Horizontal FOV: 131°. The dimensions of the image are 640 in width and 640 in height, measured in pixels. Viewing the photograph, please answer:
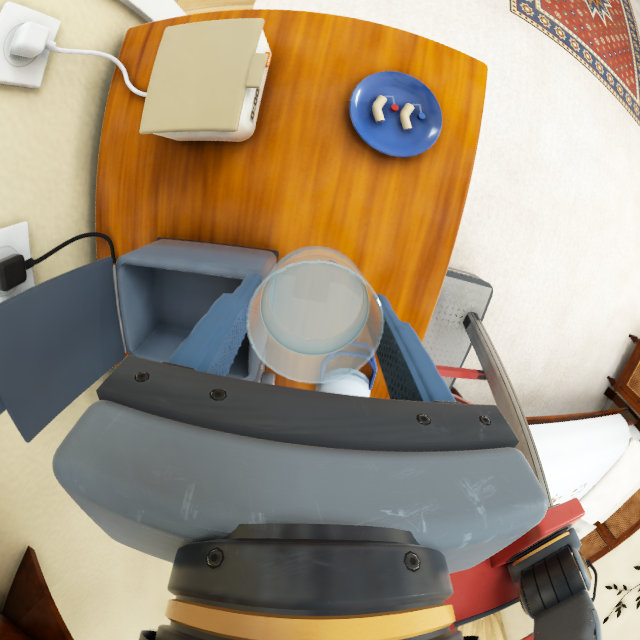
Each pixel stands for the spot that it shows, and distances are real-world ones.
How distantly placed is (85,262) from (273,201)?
0.928ft

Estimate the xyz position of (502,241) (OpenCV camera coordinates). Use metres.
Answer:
(0.868, -0.373, 1.101)

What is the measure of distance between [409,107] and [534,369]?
74.13 inches

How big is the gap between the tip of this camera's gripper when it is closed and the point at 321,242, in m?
0.113

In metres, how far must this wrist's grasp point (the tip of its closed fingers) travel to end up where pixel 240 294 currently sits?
0.066

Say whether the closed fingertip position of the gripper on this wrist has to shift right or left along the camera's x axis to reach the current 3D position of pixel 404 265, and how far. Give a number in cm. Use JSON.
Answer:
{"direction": "right", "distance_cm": 10.1}

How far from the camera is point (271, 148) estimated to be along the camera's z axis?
0.251 m

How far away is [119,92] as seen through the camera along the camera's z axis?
199mm

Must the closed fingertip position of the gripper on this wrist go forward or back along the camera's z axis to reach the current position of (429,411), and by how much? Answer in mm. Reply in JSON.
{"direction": "back", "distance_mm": 129}

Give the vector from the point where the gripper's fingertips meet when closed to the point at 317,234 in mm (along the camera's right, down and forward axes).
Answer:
(1, -77, 86)

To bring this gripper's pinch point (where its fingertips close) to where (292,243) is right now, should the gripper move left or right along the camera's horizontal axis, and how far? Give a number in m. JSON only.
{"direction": "left", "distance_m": 0.027}

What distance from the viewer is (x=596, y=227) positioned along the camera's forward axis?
1022mm

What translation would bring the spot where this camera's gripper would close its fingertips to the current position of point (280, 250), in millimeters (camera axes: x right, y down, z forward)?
(-40, -61, 94)

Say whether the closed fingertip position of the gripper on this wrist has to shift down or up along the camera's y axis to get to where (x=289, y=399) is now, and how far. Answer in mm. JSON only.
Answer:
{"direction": "down", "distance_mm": 38}

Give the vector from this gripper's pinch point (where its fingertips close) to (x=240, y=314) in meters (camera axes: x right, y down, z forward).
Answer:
(-0.039, 0.013, -0.064)

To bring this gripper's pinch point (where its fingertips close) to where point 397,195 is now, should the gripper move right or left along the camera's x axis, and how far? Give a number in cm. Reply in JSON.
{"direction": "right", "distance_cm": 8.7}

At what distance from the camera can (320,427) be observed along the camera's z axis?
67 millimetres

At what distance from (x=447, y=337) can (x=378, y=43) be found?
109.3 centimetres

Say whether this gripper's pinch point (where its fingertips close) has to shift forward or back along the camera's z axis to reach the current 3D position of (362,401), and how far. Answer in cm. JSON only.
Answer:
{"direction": "back", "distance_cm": 12.9}

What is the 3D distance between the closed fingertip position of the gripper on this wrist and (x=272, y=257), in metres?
0.100
